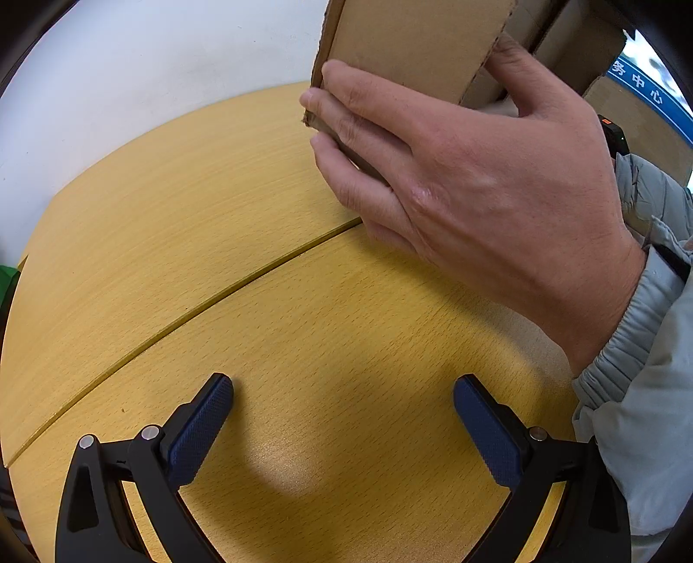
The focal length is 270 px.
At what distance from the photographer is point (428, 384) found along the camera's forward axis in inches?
4.82

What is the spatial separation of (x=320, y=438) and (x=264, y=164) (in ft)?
0.829

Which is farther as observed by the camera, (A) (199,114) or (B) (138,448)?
(A) (199,114)

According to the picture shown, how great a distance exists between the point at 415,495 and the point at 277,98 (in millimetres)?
738

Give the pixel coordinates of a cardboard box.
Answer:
[407,48]

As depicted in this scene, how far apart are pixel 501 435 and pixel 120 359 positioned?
0.620 ft

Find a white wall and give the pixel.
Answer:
(130, 65)

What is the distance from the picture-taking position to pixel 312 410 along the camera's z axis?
0.374ft

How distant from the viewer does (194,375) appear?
114mm

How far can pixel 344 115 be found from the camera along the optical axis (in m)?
0.107

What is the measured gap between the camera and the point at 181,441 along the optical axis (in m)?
0.062

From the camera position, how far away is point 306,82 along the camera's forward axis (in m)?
0.682

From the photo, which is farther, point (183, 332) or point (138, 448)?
point (183, 332)

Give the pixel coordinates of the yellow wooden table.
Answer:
[217, 225]

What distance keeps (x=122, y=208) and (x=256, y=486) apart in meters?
0.313

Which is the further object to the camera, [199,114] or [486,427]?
[199,114]

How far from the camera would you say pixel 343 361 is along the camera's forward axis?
128 millimetres

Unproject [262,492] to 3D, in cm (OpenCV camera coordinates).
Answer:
(-3.5, 8.5, 9.1)

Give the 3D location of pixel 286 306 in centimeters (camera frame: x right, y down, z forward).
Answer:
(-3.1, 0.4, 14.4)

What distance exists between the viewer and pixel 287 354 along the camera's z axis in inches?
5.09
